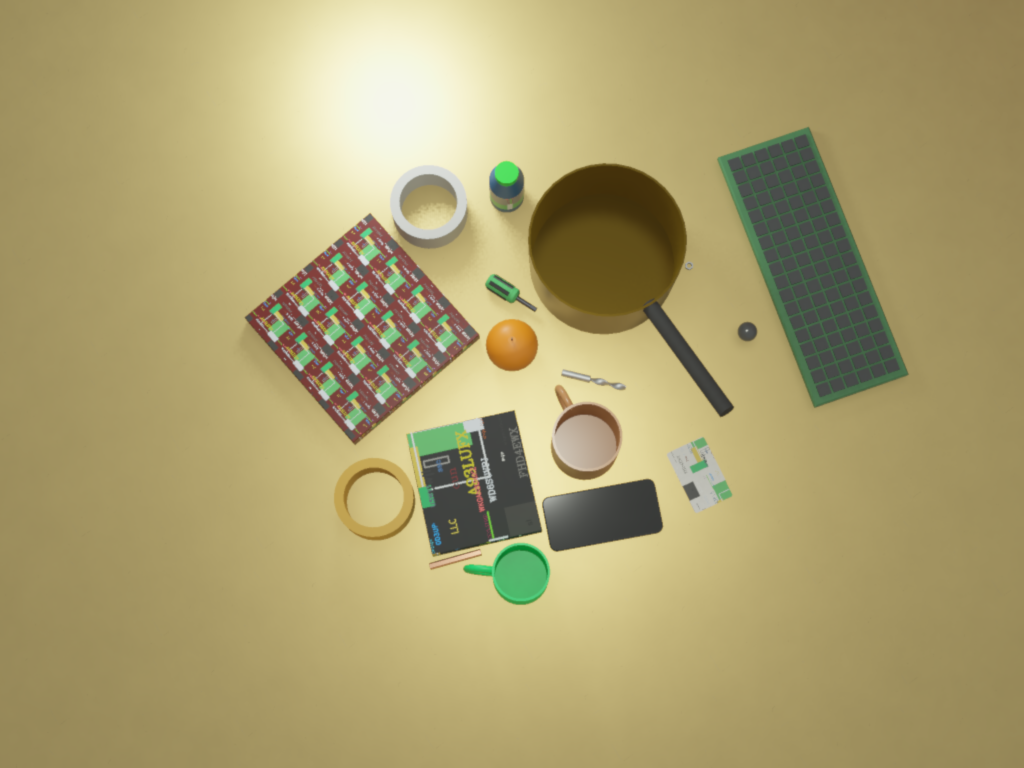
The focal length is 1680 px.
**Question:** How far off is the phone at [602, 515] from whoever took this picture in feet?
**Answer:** 7.1 feet from the camera.

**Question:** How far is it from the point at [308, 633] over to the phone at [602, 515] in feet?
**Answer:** Estimated: 1.3 feet.

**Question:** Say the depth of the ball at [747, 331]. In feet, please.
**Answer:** I'd say 7.2 feet.

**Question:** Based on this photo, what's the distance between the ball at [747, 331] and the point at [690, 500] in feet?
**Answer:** Approximately 0.8 feet.

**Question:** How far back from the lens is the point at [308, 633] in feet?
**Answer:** 7.0 feet or so.

